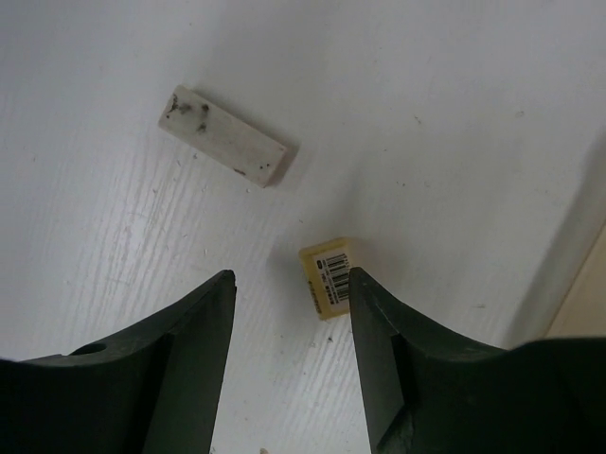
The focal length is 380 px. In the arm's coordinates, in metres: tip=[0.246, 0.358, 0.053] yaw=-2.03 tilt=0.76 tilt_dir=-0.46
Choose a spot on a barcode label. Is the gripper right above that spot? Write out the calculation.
Barcode label: at (327, 276)
Going straight down, the gripper lands at: (294, 263)
Offset right in the image ≈ 0.014 m
Offset up in the image ≈ -0.004 m
Image right, in the arm's axes = (cos(yaw), sin(yaw)) = (cos(-2.03), sin(-2.03)) = (-0.443, -0.896)
Image up, in the arm's axes = (-sin(yaw), cos(yaw)) = (0.896, -0.443)
Move = offset right × image right + offset up × image up = 0.014 × (-0.443, -0.896) + (-0.004) × (0.896, -0.443) = (-0.010, -0.011) m
New position = tip + move = (0.246, 0.358) + (-0.010, -0.011) = (0.236, 0.347) m
Length of the move = √((-0.010)² + (-0.011)²) = 0.015 m
Lined up (within 0.02 m)? 0.015 < 0.02, so yes
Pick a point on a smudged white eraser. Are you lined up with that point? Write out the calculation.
Smudged white eraser: at (222, 135)
Going straight down, the gripper lands at: (294, 263)
Offset right in the image ≈ -0.029 m
Offset up in the image ≈ 0.058 m
Image right, in the arm's axes = (cos(yaw), sin(yaw)) = (cos(-2.03), sin(-2.03)) = (-0.443, -0.896)
Image up, in the arm's axes = (-sin(yaw), cos(yaw)) = (0.896, -0.443)
Move = offset right × image right + offset up × image up = -0.029 × (-0.443, -0.896) + 0.058 × (0.896, -0.443) = (0.065, 0.000) m
New position = tip + move = (0.246, 0.358) + (0.065, 0.000) = (0.311, 0.358) m
Length of the move = √(0.065² + 0.000²) = 0.065 m
Lined up (within 0.02 m)? 0.065 ≥ 0.02, so no
